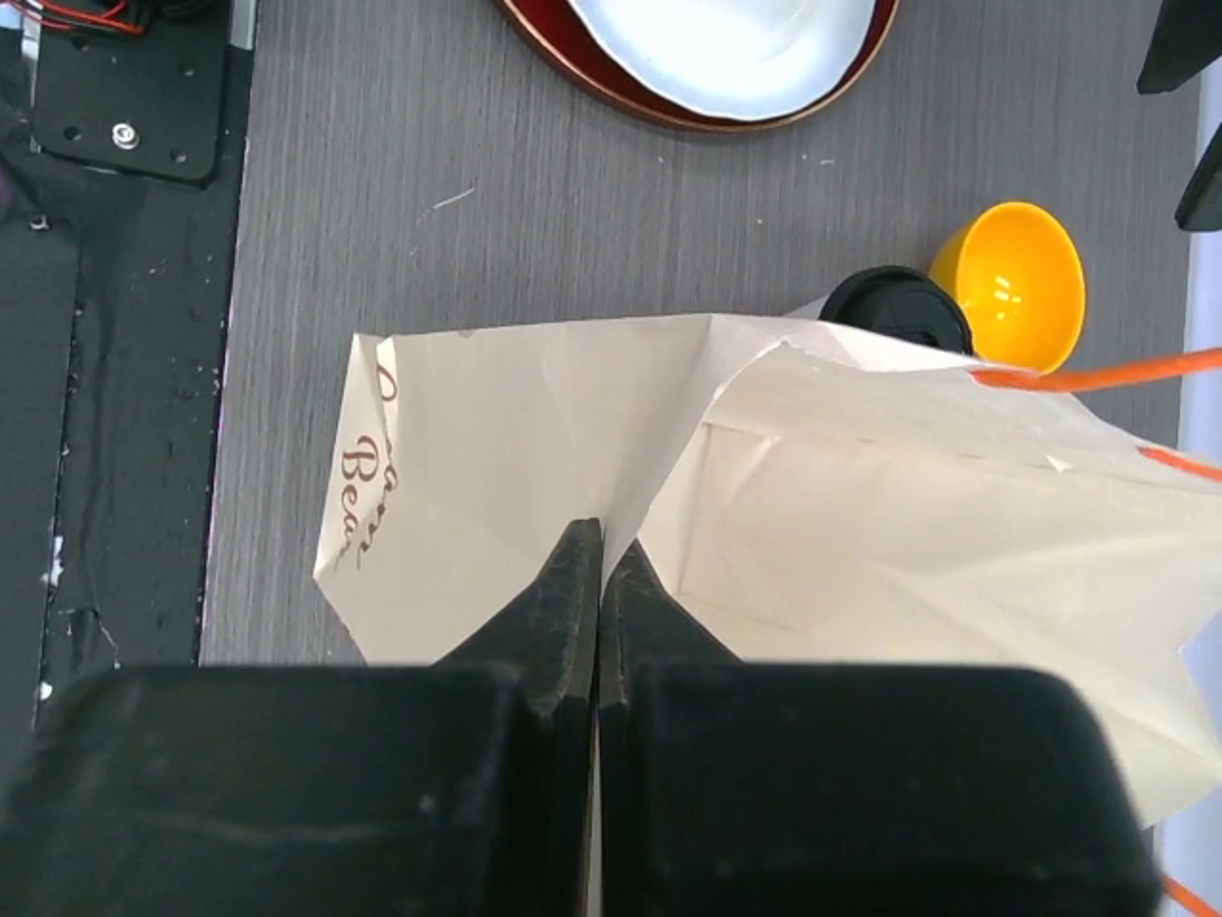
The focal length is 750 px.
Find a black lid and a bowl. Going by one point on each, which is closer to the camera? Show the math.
Black lid: at (902, 304), depth: about 34.6 cm
Bowl: at (1012, 266), depth: about 49.9 cm
Comparison: 34.6 < 49.9
Closer to the camera: black lid
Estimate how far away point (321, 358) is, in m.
0.369
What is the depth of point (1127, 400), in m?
0.588
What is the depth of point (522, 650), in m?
0.085
